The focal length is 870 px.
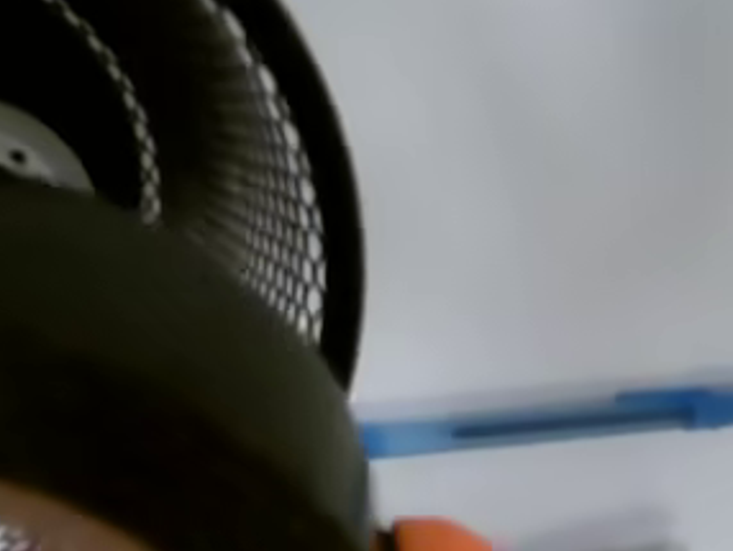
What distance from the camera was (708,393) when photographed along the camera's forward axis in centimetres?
26.6

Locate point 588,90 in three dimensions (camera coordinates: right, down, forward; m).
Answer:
(0.055, -0.046, 0.225)

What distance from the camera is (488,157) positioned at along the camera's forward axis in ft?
0.714

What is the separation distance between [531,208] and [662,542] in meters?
0.125

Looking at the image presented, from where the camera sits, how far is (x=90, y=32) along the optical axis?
6.23 inches

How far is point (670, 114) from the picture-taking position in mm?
238

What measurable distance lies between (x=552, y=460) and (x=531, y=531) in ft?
0.074

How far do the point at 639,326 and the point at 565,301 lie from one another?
28 mm

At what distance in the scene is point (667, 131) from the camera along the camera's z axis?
240 mm

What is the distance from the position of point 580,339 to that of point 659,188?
4.6cm

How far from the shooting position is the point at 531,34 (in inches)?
8.46

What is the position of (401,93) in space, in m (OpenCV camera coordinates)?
(0.008, -0.042, 0.203)

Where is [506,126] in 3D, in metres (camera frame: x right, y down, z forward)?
(0.034, -0.036, 0.218)

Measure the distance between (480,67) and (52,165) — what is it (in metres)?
0.103

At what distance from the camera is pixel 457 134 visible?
21.2cm

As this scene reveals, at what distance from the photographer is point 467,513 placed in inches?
9.52

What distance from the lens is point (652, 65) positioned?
0.232 m

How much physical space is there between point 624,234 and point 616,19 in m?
0.056
